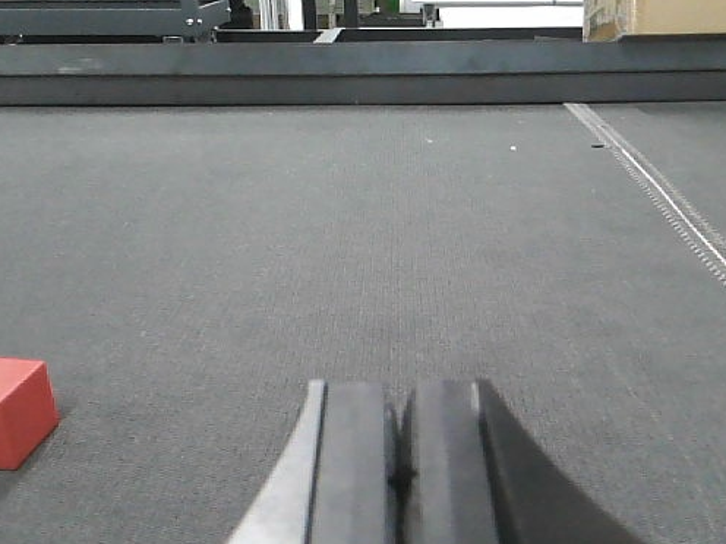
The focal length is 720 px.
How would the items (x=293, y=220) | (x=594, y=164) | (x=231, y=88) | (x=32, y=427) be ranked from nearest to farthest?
(x=32, y=427) < (x=293, y=220) < (x=594, y=164) < (x=231, y=88)

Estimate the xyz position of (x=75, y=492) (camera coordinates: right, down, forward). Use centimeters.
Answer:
(-12.0, 9.2, 31.5)

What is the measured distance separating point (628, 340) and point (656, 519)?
0.449 feet

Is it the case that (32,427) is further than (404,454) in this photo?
Yes

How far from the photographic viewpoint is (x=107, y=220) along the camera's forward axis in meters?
0.597

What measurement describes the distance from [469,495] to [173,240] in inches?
19.61

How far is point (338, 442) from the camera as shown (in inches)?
3.74

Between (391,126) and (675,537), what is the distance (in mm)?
629

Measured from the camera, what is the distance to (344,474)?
0.293 ft

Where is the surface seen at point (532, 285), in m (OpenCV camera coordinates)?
(0.110, 0.009, 0.470)

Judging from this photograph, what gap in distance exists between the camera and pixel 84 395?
0.378 meters

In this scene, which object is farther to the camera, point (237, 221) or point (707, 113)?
point (707, 113)

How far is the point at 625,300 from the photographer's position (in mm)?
448

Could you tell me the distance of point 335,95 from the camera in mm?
942

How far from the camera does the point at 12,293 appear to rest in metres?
0.486

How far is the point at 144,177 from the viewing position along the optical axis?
69.5 cm

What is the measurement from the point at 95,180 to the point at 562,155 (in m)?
0.452

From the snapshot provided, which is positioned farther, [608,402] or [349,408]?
[608,402]

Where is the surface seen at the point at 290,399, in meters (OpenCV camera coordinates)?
(-0.036, 0.064, 0.367)

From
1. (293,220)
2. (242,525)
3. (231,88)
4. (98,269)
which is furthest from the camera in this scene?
(231,88)

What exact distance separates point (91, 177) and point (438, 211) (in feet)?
1.115

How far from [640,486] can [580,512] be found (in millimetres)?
249

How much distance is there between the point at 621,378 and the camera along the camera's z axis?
373 mm
